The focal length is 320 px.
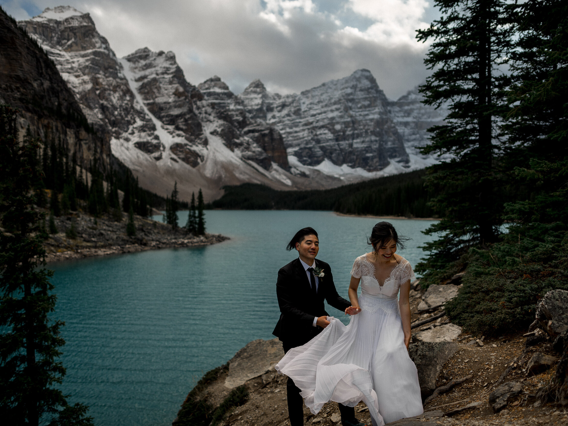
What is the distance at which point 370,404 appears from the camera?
3.54 m

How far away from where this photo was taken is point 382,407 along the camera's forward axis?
141 inches

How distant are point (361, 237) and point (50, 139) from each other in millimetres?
73448

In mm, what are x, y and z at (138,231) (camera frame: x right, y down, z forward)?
(-24392, 3140, 53977)

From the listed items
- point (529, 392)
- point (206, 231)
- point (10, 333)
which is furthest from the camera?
point (206, 231)

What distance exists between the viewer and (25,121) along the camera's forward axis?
2724 inches

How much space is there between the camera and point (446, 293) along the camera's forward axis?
889 centimetres

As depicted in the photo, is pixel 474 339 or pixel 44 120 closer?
pixel 474 339

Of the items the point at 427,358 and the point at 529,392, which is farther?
the point at 427,358

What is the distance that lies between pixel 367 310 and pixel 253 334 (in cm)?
1339

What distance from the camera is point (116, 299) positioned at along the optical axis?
75.3 feet

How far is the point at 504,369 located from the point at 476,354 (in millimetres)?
626

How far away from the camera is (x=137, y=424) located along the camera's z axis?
963 centimetres

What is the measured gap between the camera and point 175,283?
2784 cm

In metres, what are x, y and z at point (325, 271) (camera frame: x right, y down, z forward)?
(0.57, 0.81, 4.45)

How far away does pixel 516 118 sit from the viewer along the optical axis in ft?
29.0

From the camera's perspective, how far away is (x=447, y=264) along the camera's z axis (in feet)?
36.2

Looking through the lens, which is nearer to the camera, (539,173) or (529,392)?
(529,392)

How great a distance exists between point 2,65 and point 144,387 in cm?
9218

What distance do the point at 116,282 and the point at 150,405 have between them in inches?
792

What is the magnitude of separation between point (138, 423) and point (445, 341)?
9.35 m

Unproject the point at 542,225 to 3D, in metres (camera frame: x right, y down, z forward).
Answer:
(5.57, 0.28, 7.04)

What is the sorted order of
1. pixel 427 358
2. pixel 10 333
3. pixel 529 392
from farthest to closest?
pixel 10 333 > pixel 427 358 > pixel 529 392
